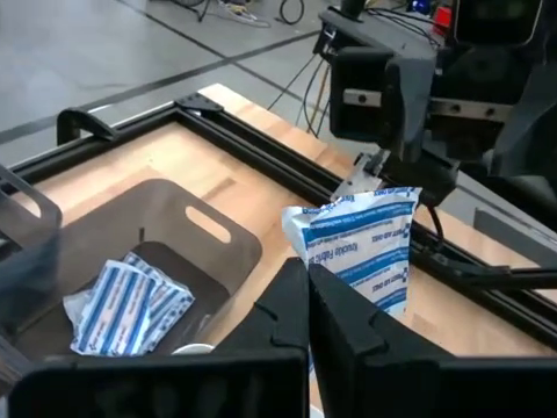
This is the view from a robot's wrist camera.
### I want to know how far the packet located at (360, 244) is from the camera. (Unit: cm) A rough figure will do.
12 centimeters from the camera.

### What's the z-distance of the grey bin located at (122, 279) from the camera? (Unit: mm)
I'd say 332 millimeters.

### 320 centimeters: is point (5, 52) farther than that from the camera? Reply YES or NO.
NO

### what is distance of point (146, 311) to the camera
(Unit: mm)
The camera is 324 millimeters from point (146, 311).

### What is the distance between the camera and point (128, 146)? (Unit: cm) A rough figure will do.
Around 50 centimeters.

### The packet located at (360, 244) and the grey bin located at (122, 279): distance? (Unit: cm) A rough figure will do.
Roughly 27 centimeters.

